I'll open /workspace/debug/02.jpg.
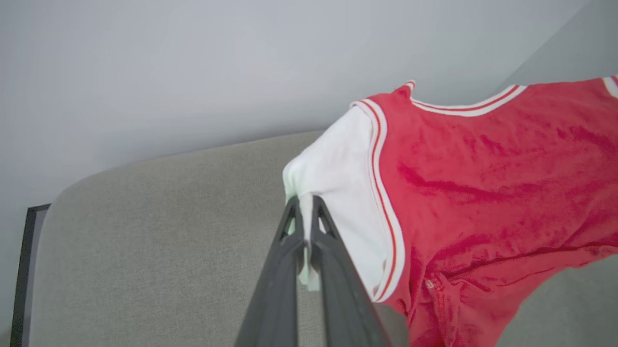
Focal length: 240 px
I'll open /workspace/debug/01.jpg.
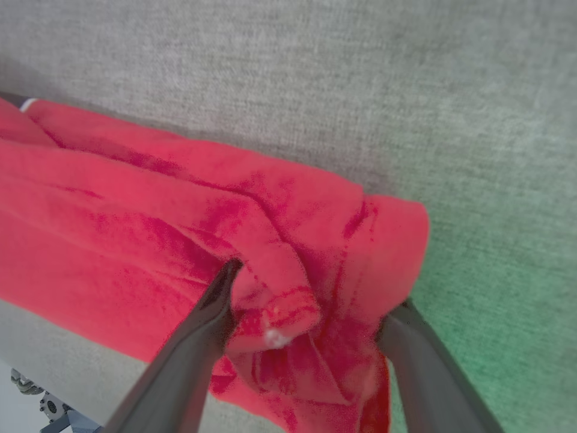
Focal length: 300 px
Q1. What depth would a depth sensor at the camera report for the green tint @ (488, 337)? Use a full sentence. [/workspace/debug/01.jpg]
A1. The green tint @ (488, 337) has a depth from the camera of 0.081 meters.

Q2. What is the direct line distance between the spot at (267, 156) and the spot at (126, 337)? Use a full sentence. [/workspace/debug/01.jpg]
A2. The real-world distance between the spot at (267, 156) and the spot at (126, 337) is approximately 0.095 meters.

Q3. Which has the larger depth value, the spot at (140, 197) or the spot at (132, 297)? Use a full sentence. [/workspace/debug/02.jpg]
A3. Comparing the spot at (132, 297) and the spot at (140, 197), the more distant object is the spot at (140, 197).

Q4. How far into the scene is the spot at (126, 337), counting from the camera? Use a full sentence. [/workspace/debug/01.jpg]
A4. The camera's distance to the spot at (126, 337) comes out to 0.121 meters.

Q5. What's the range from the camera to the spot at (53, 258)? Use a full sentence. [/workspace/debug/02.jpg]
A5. Along the camera's viewing axis, the spot at (53, 258) is 0.301 meters out.

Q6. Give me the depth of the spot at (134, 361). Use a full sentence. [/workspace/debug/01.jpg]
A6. The camera is separated from the spot at (134, 361) by 0.138 meters.

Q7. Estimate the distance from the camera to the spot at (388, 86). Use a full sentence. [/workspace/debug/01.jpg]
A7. The camera's distance to the spot at (388, 86) comes out to 0.079 meters.

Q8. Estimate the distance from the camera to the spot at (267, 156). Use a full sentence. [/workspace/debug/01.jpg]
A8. Along the camera's viewing axis, the spot at (267, 156) is 0.088 meters out.

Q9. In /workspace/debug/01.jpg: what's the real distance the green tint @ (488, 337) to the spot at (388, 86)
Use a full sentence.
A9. The distance from the green tint @ (488, 337) to the spot at (388, 86) is 0.076 meters.

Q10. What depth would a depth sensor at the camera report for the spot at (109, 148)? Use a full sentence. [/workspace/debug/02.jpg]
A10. Measured from the camera, the spot at (109, 148) is 0.447 meters away.

